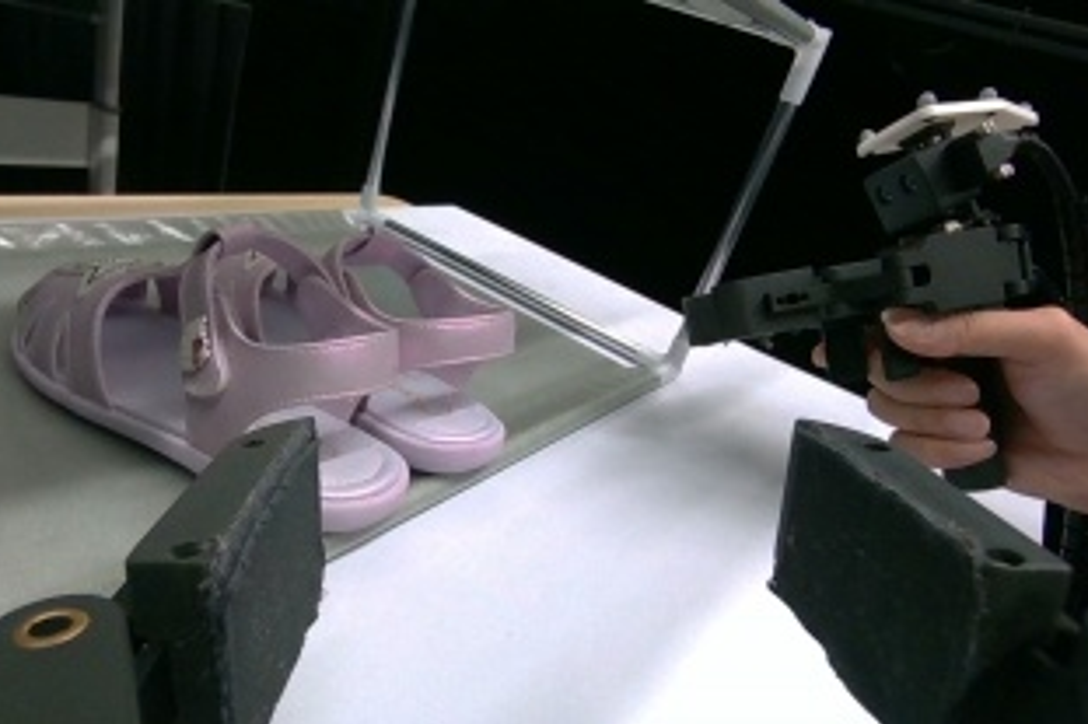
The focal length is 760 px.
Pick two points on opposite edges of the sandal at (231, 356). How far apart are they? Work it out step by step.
Physical size ≈ 8.3 cm
Edge pixels: (180, 463), (286, 243)
Size in the image = √((286 - 180)² + (463 - 243)²) = 244 px
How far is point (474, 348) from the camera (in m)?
0.274
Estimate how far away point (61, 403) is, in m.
0.261
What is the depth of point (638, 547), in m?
0.294
